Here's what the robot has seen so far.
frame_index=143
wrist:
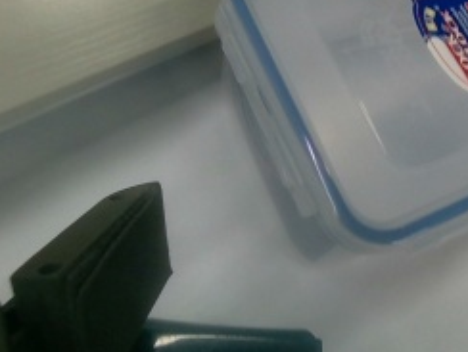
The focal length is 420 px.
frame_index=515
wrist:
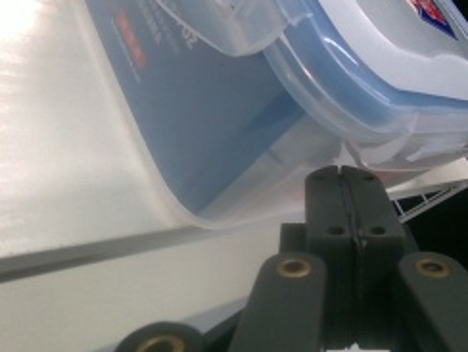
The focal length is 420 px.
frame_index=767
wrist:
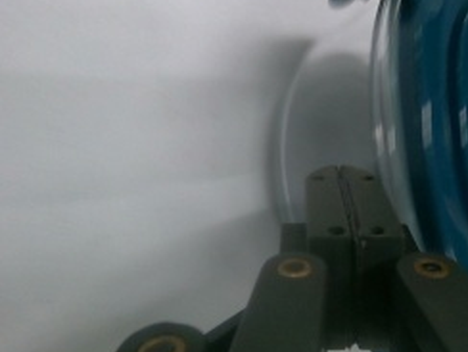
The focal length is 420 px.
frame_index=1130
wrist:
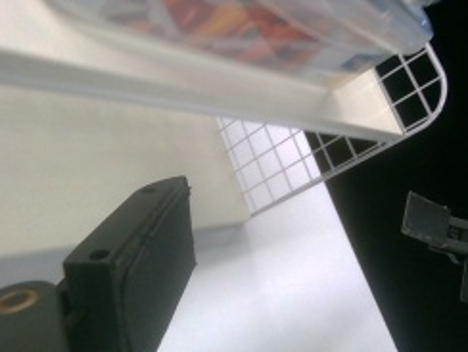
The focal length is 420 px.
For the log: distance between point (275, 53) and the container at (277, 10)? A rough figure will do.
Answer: About 35 mm
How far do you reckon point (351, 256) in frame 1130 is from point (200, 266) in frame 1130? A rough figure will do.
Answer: About 274 mm
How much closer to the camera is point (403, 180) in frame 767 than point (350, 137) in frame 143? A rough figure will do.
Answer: 46 mm
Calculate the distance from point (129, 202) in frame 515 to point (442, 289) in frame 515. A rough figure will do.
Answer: About 81 mm
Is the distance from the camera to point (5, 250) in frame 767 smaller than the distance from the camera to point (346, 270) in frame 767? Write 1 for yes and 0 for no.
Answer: 0
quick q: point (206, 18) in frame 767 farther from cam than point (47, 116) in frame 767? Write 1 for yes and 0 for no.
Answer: 1
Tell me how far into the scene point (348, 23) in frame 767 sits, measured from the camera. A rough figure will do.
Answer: About 190 mm
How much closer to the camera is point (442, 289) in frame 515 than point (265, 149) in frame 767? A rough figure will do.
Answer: 90 mm
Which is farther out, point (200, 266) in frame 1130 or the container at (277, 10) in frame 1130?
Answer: Point (200, 266) in frame 1130
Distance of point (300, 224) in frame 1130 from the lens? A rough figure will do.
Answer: About 525 mm
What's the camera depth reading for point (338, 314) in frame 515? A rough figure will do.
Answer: About 79 mm
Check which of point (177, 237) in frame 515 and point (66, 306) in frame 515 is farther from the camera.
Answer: Point (66, 306) in frame 515
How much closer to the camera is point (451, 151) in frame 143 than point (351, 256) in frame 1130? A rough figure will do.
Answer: 433 mm
